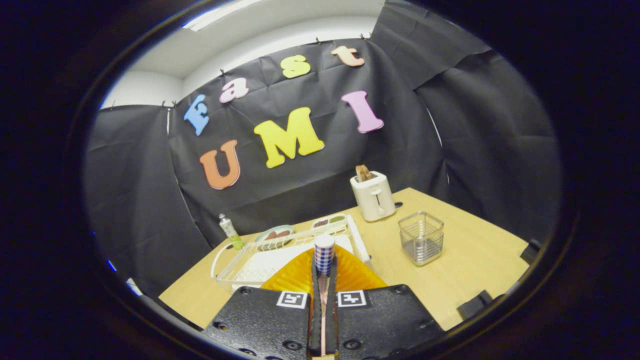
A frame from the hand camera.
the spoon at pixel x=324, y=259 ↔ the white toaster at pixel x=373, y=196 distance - 46.6 centimeters
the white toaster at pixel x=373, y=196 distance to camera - 53.6 centimeters
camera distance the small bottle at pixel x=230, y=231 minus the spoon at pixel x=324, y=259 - 52.2 centimeters
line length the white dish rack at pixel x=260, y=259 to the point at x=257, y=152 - 65.3 centimeters
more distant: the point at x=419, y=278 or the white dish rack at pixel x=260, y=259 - The white dish rack at pixel x=260, y=259
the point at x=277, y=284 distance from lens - 7.9 centimeters
